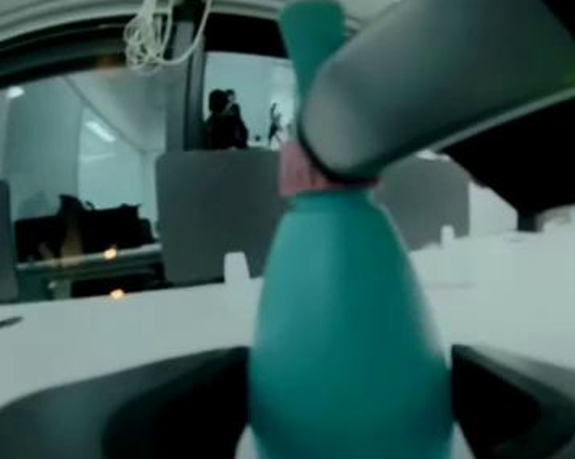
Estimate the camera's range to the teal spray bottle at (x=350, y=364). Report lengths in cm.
5.5cm
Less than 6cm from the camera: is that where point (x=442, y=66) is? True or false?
true
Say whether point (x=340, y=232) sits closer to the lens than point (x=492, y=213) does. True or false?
true
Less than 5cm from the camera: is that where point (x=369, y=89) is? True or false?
true
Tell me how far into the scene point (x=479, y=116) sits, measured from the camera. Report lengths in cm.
2.8cm
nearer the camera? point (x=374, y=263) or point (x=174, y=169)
point (x=374, y=263)
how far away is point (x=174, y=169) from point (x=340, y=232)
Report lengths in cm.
44.5cm
